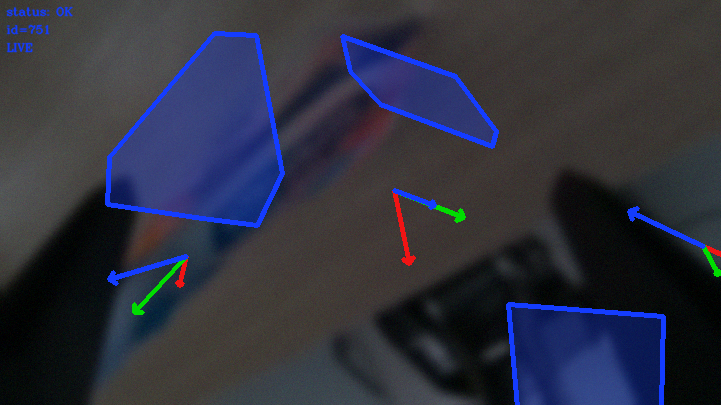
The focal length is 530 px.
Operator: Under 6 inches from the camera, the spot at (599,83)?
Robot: no
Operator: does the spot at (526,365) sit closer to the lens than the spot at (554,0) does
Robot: no
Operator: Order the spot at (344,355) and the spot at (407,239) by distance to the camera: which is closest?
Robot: the spot at (407,239)
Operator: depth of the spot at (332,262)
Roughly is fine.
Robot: 12 inches
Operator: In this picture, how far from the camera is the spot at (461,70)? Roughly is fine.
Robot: 10 inches
